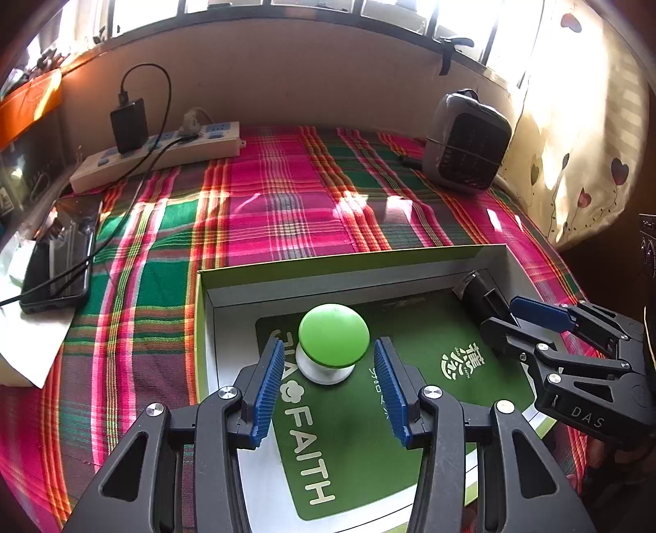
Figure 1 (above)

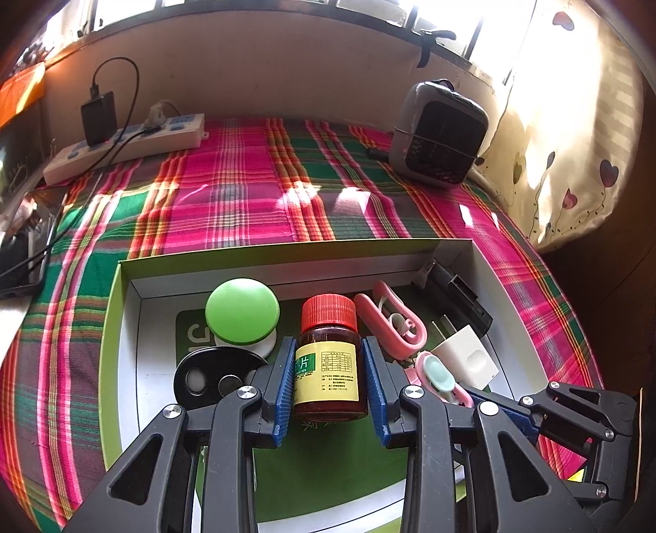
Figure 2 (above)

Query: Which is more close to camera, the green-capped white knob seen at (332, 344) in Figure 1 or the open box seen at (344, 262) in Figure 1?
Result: the green-capped white knob
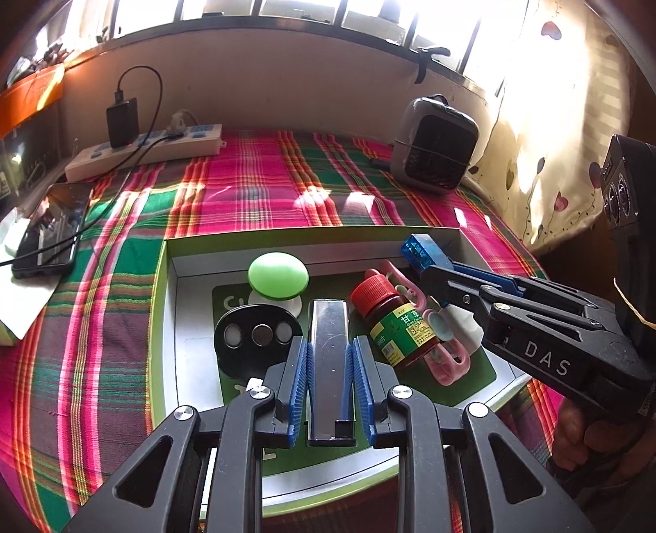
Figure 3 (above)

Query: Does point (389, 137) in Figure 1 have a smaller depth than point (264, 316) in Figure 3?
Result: no
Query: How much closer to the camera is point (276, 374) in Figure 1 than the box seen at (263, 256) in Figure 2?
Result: 1.3 in
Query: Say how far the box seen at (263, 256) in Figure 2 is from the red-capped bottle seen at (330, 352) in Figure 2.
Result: 2.5 in
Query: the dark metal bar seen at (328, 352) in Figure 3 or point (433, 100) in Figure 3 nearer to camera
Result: the dark metal bar seen at (328, 352) in Figure 3
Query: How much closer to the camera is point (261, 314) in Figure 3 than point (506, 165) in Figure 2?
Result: 11.5 in
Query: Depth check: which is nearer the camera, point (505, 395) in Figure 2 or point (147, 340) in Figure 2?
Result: point (147, 340) in Figure 2
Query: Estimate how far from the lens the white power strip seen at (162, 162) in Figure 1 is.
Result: 9.4 in
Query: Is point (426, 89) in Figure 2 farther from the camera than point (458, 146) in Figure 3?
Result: no
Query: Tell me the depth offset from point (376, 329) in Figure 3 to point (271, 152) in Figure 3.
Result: 7.0 in
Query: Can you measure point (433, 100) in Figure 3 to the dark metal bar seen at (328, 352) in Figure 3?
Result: 13.4 in
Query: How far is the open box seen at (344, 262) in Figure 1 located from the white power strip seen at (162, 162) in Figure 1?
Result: 10.5 in
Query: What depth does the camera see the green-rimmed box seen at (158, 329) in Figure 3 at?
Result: 4.1 in
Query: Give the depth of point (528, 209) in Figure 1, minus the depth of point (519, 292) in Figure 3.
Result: 11.8 in
